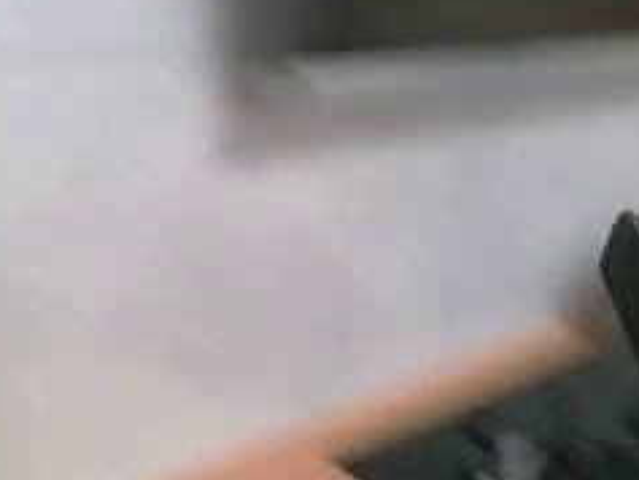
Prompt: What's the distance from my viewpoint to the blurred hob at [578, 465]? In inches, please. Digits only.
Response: 33.3

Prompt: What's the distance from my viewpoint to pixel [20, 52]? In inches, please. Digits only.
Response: 21.2

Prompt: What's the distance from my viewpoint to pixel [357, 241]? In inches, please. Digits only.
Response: 31.9

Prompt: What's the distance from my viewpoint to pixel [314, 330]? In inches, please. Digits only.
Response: 31.6

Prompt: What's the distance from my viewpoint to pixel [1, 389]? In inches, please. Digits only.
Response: 23.1

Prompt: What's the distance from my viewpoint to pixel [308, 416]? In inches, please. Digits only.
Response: 33.0

